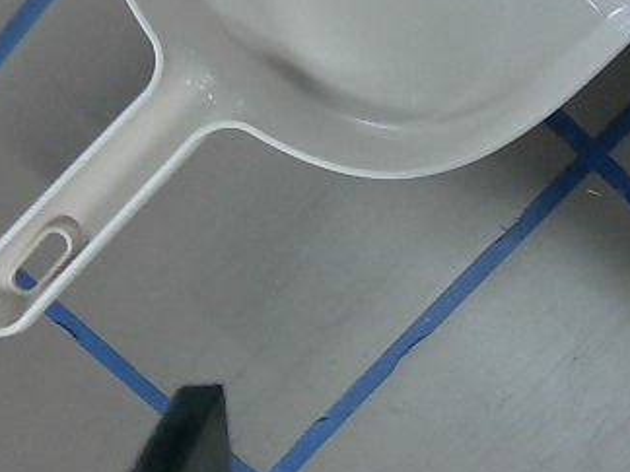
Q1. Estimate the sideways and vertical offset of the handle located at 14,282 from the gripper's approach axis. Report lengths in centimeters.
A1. Left 18.1cm and down 4.7cm.

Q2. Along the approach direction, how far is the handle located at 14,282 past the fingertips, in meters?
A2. 0.189m.

